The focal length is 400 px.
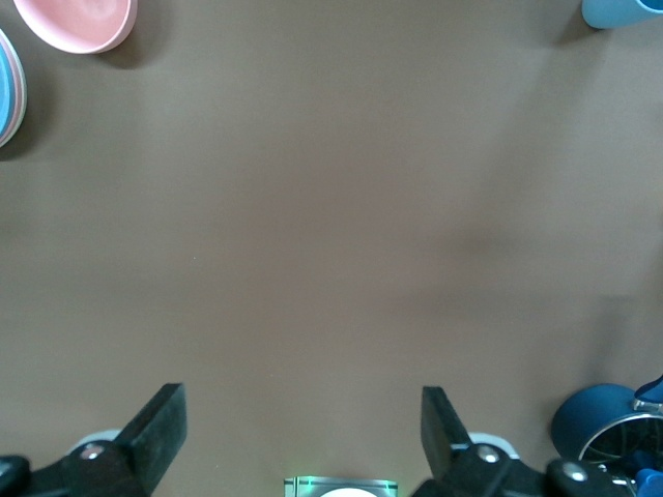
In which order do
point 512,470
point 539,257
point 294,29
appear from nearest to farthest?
point 512,470
point 294,29
point 539,257

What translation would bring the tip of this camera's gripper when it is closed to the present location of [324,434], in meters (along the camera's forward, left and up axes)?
(0.496, 0.005, -0.245)

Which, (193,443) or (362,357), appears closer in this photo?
(362,357)

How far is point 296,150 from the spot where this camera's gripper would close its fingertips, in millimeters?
426

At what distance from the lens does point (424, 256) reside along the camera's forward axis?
579 millimetres

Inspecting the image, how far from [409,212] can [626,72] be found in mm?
327

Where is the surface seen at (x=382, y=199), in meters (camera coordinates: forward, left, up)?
(0.557, -0.067, 0.071)

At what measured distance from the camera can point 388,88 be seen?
51.8 cm

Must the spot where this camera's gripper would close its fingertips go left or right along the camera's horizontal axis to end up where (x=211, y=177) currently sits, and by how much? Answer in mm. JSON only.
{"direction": "left", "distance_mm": 158}

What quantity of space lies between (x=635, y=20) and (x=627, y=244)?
0.293 meters

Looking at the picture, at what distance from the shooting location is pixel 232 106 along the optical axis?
52.8cm

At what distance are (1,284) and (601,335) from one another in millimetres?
914

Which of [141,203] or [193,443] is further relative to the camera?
[193,443]

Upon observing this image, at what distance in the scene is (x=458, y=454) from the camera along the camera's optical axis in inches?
4.35

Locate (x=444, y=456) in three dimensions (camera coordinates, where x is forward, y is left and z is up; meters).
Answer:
(0.117, -0.033, -0.061)

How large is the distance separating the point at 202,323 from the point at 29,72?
0.408 metres

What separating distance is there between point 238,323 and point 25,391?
0.379 meters

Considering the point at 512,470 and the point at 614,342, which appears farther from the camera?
the point at 614,342

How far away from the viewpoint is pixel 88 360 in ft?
2.070

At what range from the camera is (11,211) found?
1.869 feet

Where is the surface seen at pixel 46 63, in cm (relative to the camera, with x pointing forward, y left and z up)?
(51.9, 37.6, 24.4)

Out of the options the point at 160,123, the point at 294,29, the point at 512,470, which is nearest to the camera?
the point at 512,470

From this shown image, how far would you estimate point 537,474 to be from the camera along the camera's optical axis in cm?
10.4

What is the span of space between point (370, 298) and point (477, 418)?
0.275 m

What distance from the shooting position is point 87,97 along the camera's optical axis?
1.737 ft

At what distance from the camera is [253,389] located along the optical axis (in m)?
0.640

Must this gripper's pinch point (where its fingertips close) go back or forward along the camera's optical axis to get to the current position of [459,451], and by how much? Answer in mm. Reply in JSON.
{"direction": "back", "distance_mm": 53}
